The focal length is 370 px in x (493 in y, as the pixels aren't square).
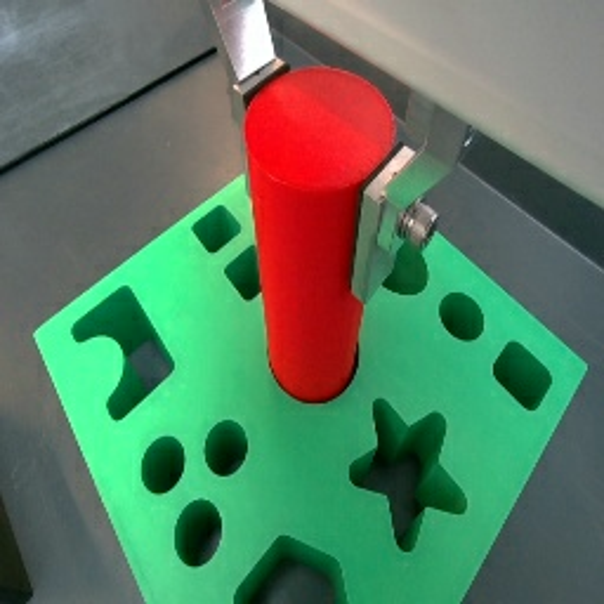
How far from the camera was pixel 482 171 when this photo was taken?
0.347 metres

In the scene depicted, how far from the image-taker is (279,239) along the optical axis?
0.125m

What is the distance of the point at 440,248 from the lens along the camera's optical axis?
245 millimetres

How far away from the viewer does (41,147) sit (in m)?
0.379

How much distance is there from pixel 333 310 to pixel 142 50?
401 mm

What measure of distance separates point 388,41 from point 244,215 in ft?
0.620

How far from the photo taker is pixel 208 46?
0.456m

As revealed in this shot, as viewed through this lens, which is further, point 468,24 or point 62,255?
point 62,255

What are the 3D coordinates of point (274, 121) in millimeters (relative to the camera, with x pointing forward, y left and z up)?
(121, 7, 45)

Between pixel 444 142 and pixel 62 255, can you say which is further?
pixel 62 255

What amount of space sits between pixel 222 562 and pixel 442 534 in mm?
100

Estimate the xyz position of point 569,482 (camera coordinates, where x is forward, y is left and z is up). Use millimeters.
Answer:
(226, -170, -84)

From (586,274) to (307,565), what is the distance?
281mm

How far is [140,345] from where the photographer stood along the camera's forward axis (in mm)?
264

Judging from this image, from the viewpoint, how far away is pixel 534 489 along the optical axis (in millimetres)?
224

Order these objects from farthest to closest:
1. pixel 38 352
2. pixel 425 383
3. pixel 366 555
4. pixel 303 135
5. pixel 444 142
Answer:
pixel 38 352 → pixel 425 383 → pixel 366 555 → pixel 303 135 → pixel 444 142

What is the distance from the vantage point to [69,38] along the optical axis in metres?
0.386

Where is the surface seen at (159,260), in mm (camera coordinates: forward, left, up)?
(241, 89, 20)

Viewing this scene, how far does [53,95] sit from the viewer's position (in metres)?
0.381

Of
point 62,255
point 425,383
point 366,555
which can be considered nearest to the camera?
point 366,555

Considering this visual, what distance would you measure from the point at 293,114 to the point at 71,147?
355 millimetres

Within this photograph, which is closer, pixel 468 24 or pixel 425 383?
pixel 468 24
